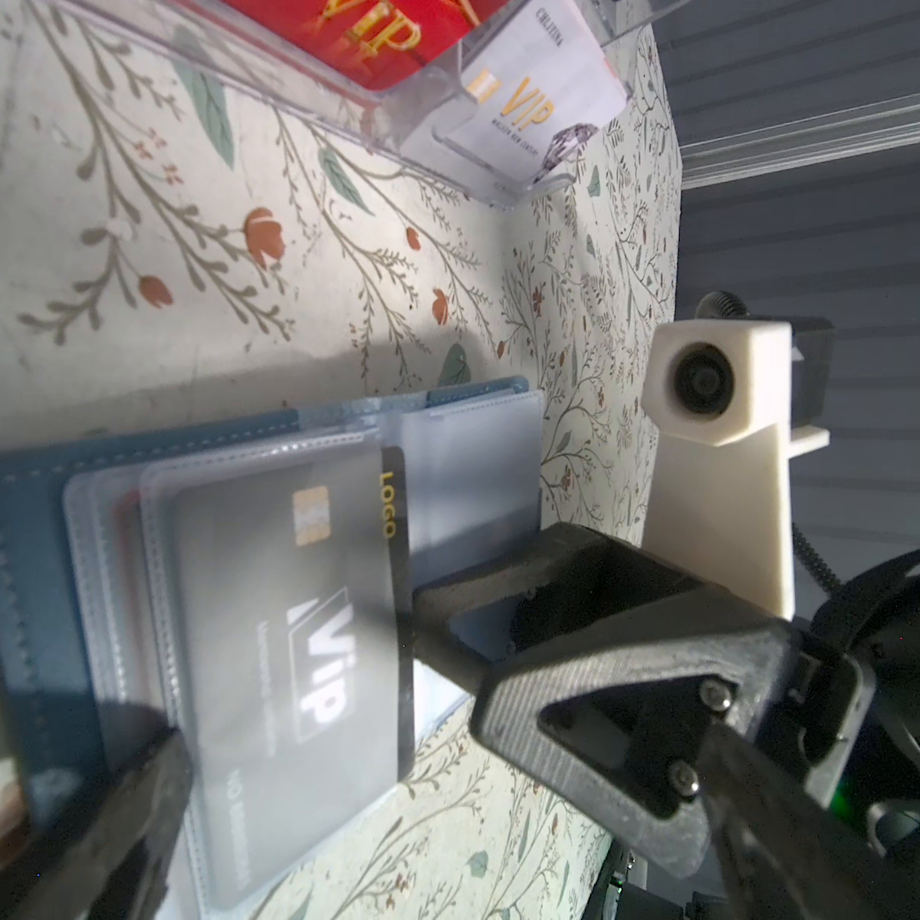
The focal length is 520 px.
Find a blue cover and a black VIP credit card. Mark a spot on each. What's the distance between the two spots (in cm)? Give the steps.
Blue cover: pixel (13, 487), depth ≈ 7.7 cm
Black VIP credit card: pixel (279, 534), depth ≈ 10.6 cm
Gap in the image plane ≈ 3.2 cm
Depth gap = 10.6 − 7.7 = 2.9 cm
Total distance = √(gap in the image plane² + depth gap²) = √(3.2² + 2.9²) = 4.3 cm
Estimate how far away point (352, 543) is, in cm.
12.1
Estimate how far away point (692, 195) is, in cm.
71.9
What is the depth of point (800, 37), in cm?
52.2
